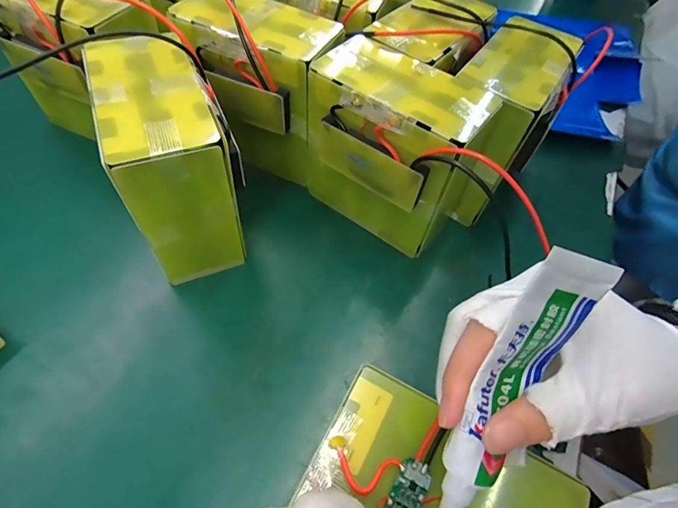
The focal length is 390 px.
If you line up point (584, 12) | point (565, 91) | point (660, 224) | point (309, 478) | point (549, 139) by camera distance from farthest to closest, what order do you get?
1. point (584, 12)
2. point (660, 224)
3. point (549, 139)
4. point (565, 91)
5. point (309, 478)

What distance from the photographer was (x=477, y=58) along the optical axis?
1.096ft

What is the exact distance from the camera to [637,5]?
75.4 centimetres

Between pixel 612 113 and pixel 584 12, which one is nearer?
pixel 612 113

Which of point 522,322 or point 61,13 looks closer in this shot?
point 522,322

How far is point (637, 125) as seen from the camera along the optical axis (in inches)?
29.23

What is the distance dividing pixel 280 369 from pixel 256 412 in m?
0.04

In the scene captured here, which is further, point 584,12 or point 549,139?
point 584,12

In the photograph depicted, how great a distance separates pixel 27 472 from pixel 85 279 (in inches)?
6.12

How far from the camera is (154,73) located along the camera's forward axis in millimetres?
283

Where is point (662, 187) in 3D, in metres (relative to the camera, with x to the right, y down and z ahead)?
(0.444, -0.091, 0.534)

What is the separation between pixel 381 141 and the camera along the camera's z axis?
0.30 metres

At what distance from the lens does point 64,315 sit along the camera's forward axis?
12.97 inches

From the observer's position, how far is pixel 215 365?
0.32 m

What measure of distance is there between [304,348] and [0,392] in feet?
0.75

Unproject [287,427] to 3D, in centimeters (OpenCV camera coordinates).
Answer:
(-3.9, 13.0, 29.1)

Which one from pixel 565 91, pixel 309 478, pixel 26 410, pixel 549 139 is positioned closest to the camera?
pixel 309 478

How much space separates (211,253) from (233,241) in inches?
0.83

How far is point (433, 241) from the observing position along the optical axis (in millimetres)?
403

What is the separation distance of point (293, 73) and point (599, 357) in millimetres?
288

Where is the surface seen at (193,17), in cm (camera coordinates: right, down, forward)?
(-12.4, -20.1, 33.1)

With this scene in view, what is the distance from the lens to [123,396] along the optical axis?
29.8 cm

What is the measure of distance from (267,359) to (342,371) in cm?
6.3
